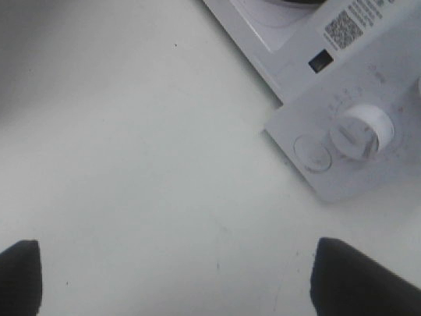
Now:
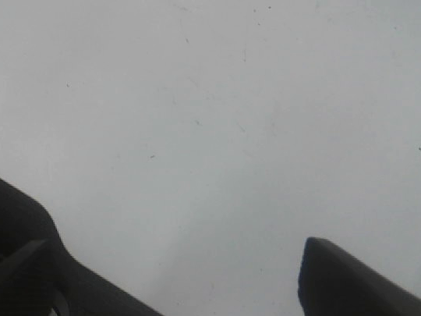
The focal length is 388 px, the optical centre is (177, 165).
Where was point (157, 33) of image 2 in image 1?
[189, 246]
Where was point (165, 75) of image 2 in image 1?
[183, 299]
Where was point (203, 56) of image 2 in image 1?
[231, 289]
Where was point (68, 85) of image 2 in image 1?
[69, 279]
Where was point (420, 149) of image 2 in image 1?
out of view
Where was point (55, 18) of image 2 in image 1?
[86, 196]
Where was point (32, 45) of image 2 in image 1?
[48, 219]
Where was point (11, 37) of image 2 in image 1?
[28, 202]
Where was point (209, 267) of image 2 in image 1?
out of view
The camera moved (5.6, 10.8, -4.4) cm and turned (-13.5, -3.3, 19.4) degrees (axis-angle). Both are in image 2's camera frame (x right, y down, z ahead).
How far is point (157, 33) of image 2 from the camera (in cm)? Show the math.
Match in image 1: (189, 246)
Lens distortion: small
Corrected for the turn = (189, 246) rotated by (13.5, 3.3, -19.4) degrees = (221, 143)
Shift in y = 143 - 33 = 110 px
Pixels from centre = 143 - 165 = -22 px
Depth = (focal length × move down - pixels from centre × move ahead) / shift = (388 × 10.8 - (-22) × (-4.4)) / 110 = (4190.4 - 96.8) / 110 = 4093.6 / 110 = 37.2 cm
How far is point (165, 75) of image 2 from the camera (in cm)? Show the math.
Match in image 1: (183, 299)
Lens distortion: small
Corrected for the turn = (183, 299) rotated by (13.5, 3.3, -19.4) degrees = (232, 192)
Shift in y = 192 - 75 = 117 px
Pixels from centre = 192 - 165 = 27 px
Depth = (focal length × move down - pixels from centre × move ahead) / shift = (388 × 10.8 - 27 × (-4.4)) / 117 = (4190.4 - (-118.8)) / 117 = 4309.2 / 117 = 36.8 cm
